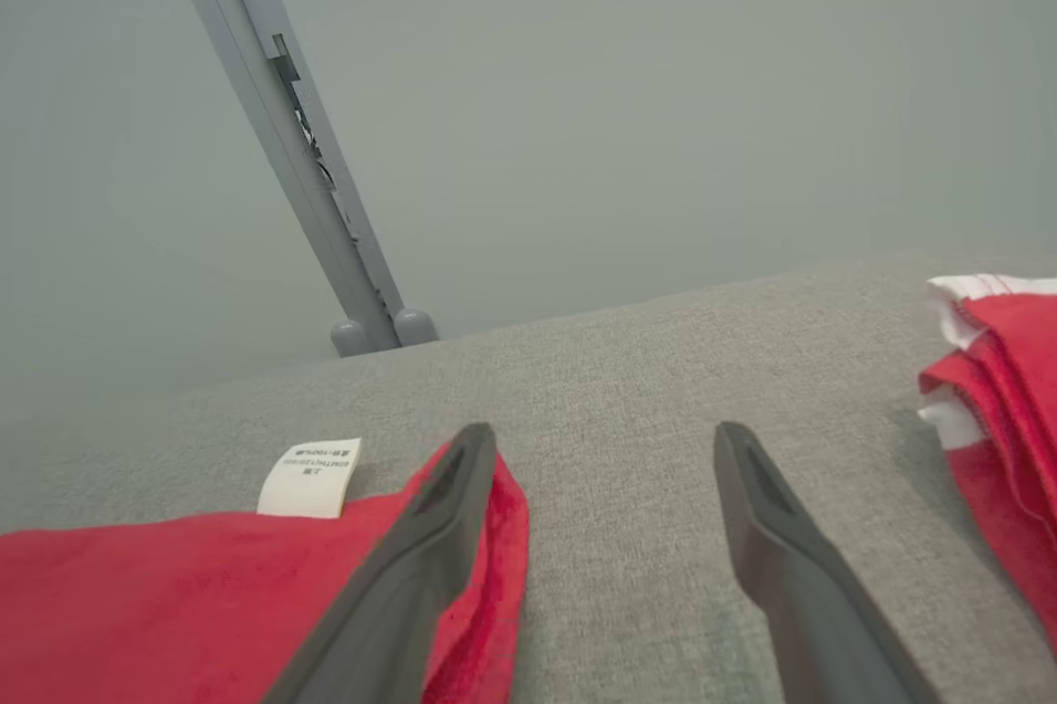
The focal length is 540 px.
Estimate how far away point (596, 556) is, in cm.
15.0
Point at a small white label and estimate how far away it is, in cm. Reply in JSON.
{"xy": [302, 492], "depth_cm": 17.1}
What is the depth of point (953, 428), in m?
0.141
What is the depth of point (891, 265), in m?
0.283
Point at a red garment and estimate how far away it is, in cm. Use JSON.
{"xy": [105, 633], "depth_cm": 13.7}
